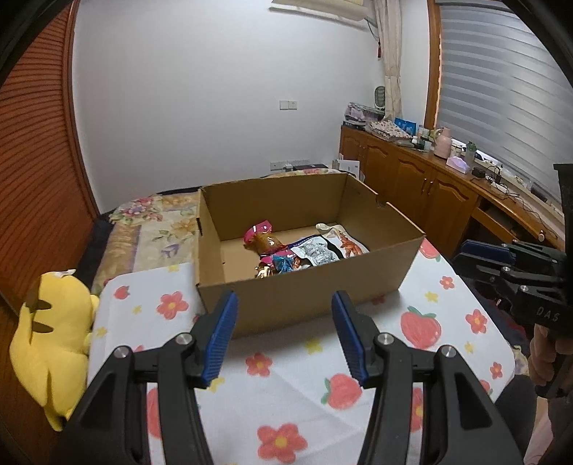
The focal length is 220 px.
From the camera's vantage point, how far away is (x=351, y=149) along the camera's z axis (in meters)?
2.06

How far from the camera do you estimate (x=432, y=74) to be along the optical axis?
1225 millimetres

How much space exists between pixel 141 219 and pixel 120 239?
0.652 ft

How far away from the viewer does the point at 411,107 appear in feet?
5.23

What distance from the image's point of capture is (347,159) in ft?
7.18

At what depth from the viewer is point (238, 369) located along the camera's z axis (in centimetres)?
24.1

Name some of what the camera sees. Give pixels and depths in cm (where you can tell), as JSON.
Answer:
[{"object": "silver pack", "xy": [312, 252], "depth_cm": 38.2}, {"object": "flowered bedspread", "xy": [153, 230], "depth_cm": 90.0}, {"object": "open cardboard box", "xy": [306, 299], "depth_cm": 26.2}, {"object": "pink-topped brown pack", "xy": [261, 240], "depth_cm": 41.0}, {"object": "yellow plush toy", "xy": [52, 339]}]

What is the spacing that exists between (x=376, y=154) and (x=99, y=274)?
6.695ft

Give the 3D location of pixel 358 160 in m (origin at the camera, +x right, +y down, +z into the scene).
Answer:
(0.700, -0.704, 2.001)

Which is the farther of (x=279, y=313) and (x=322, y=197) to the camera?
(x=322, y=197)

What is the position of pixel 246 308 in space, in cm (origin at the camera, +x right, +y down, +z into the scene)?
(-4.5, 8.5, 23.7)

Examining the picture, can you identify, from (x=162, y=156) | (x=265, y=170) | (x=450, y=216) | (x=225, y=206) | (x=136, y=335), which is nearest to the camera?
(x=136, y=335)

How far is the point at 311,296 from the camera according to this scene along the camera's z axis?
0.26 metres

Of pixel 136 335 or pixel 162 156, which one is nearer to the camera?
pixel 136 335

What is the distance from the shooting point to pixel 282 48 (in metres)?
1.47

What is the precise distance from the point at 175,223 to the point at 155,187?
45.06 inches

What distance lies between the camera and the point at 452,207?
1.14 meters

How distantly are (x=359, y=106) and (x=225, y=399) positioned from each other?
2.33 metres
